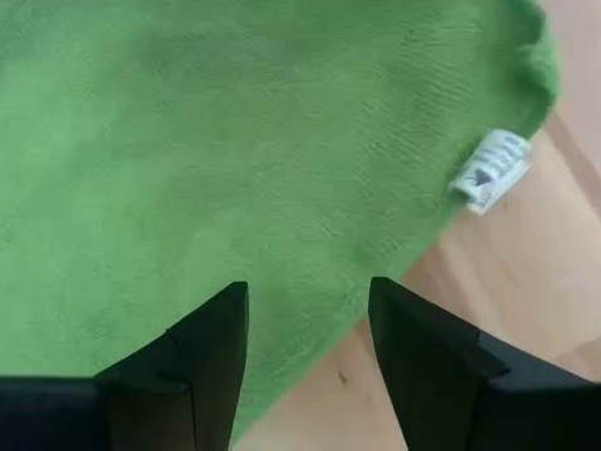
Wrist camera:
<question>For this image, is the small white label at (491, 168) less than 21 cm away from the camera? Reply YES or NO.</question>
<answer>YES</answer>
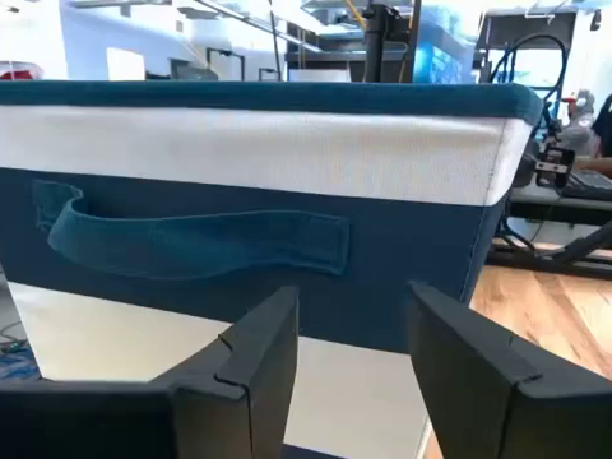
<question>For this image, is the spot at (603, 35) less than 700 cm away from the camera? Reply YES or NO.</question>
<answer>YES</answer>
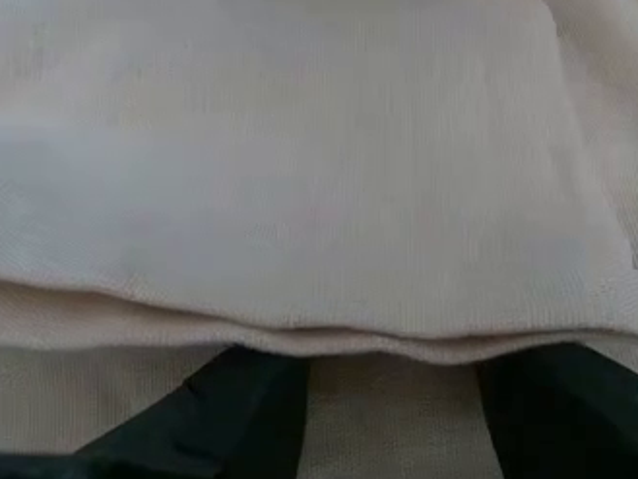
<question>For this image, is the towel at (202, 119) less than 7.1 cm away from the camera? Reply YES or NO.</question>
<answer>NO</answer>
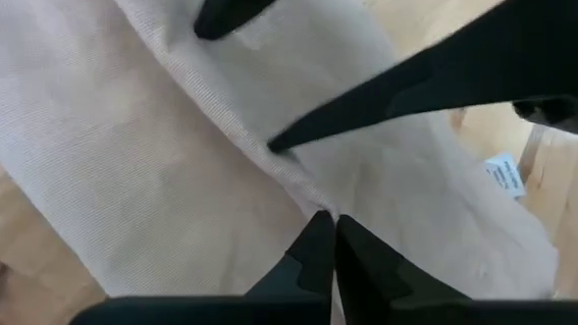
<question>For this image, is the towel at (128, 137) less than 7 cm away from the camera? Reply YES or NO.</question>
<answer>NO</answer>
